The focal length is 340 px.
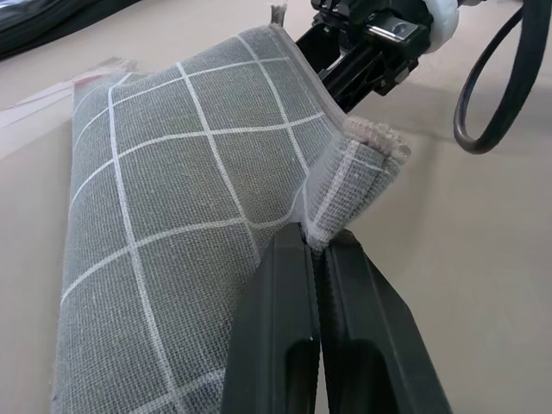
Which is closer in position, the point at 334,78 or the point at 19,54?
the point at 334,78

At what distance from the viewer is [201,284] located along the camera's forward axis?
0.091m

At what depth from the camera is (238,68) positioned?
0.474ft

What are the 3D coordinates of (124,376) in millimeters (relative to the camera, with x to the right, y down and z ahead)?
(-37, 40, 80)

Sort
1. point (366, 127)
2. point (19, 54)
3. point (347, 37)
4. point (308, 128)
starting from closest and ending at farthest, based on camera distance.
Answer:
point (366, 127) → point (308, 128) → point (347, 37) → point (19, 54)

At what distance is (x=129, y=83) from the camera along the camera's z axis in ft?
0.498

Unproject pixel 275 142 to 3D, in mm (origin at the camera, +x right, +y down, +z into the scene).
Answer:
(-1, -24, 125)

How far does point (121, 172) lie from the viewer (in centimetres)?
11.7

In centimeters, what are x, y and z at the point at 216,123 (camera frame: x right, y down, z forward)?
(-2.4, -3.2, 12.8)

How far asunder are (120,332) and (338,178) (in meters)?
0.067

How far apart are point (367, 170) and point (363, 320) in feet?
0.094

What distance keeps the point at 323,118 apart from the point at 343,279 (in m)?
0.078

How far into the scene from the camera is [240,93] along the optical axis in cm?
13.7

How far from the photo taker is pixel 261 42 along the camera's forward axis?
0.153 m

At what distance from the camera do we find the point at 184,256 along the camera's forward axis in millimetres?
98

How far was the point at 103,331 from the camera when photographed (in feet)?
0.285

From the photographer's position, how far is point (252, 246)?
99 millimetres

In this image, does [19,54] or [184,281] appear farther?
[19,54]

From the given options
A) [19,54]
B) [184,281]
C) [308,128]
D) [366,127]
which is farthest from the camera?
[19,54]

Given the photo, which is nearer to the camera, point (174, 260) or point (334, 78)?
point (174, 260)

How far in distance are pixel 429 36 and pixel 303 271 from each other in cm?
15.2

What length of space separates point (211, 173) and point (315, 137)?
4.0 centimetres
